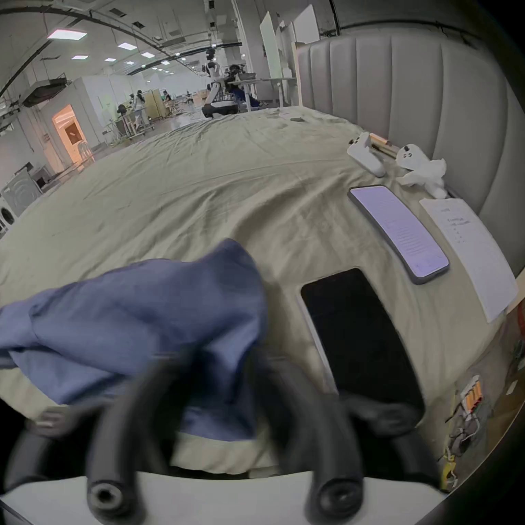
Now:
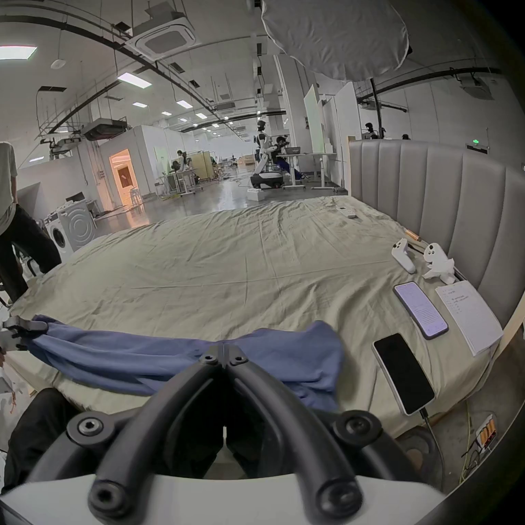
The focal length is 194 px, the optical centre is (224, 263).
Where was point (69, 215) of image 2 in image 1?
[12, 189]
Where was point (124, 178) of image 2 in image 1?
[73, 135]
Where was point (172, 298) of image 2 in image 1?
[54, 246]
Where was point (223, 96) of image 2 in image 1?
[172, 32]
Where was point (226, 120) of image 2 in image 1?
[177, 56]
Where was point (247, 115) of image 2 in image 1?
[200, 48]
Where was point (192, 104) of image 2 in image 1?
[137, 45]
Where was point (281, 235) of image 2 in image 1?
[195, 145]
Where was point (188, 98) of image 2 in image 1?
[132, 40]
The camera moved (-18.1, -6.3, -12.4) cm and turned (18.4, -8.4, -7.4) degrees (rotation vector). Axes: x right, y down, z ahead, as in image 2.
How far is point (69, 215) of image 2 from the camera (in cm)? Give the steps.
In image 1: (12, 189)
Lens distortion: too large to triangulate
Depth by eye ≈ 216.4 cm
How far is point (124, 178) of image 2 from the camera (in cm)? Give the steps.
In image 1: (73, 135)
Lens distortion: too large to triangulate
Depth by eye ≈ 671.7 cm
